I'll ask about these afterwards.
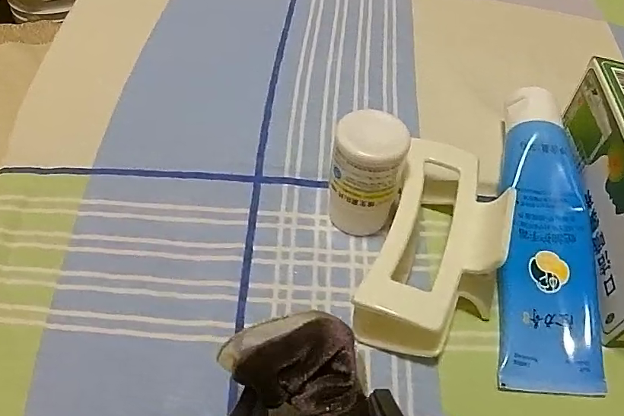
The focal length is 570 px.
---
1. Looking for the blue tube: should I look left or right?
Right
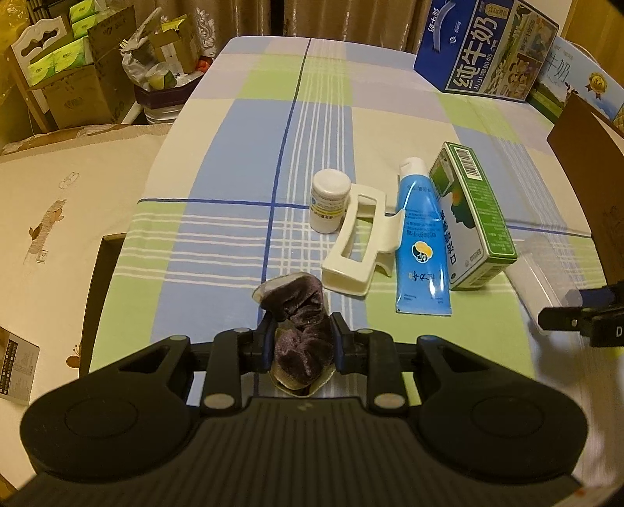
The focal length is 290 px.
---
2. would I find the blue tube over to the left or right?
Right
